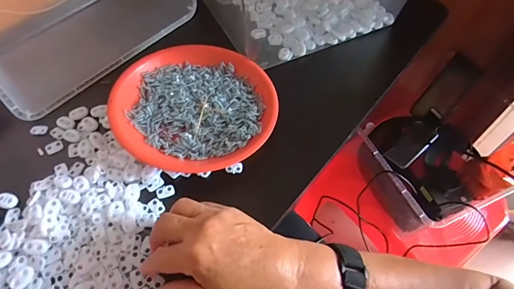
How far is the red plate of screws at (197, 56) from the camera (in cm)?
43.9
